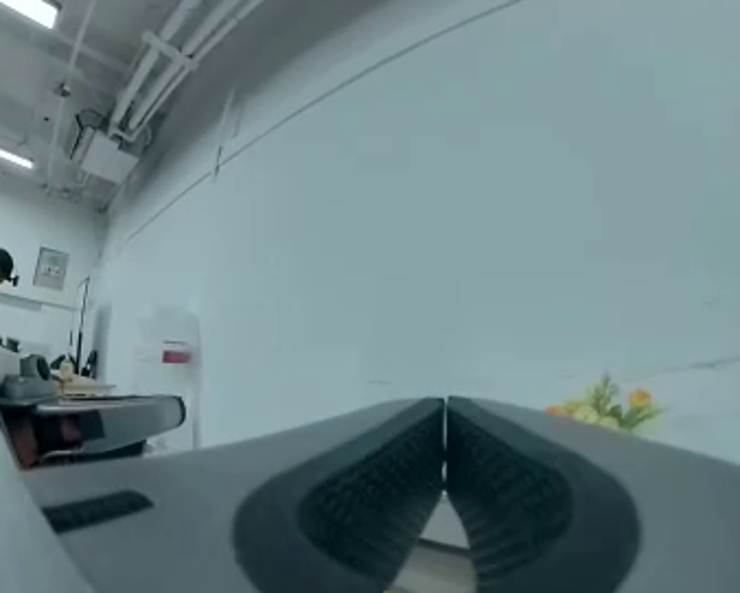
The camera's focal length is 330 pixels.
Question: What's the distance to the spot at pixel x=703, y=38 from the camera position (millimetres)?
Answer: Approx. 326 mm

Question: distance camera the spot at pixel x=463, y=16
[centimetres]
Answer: Approx. 73.6 cm

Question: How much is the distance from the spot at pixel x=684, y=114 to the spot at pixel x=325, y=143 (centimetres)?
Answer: Approx. 102.8 cm

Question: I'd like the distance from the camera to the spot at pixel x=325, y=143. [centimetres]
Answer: Approx. 106.2 cm

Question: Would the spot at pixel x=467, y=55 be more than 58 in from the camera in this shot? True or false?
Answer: False

